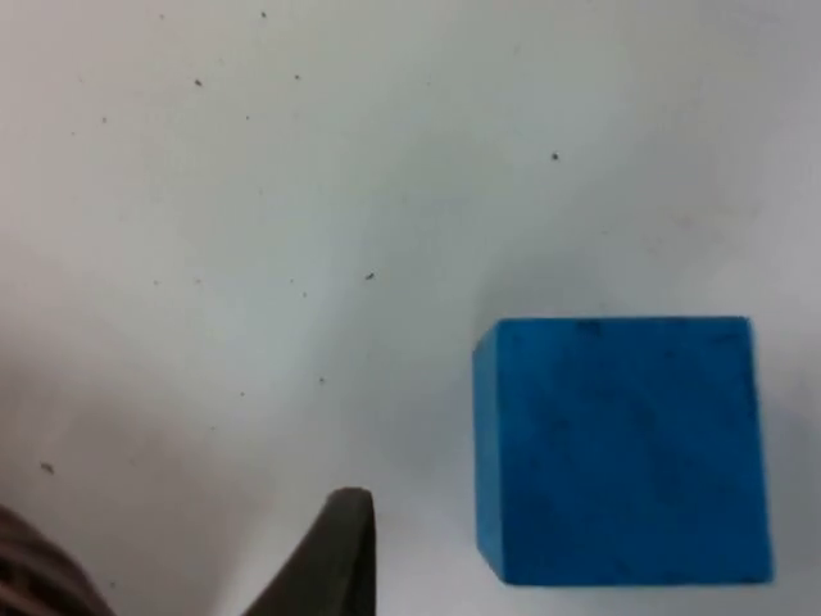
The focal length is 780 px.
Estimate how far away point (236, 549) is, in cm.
18.7
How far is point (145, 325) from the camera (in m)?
0.196
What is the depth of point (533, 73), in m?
0.212
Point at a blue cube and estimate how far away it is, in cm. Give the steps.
Position in the image: (622, 449)
Edges: (620, 318), (624, 585)
Size in pixels = sqrt((624 - 620)**2 + (585 - 318)**2) = 267 px
Actual size ~ 4.9 cm
Depth = focal length * actual size / size in pixels = 780 * 4.9 / 267 = 14.3 cm
